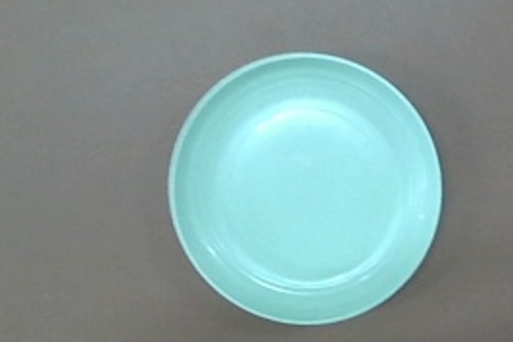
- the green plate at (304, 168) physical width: 197 mm
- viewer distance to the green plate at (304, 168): 556 mm
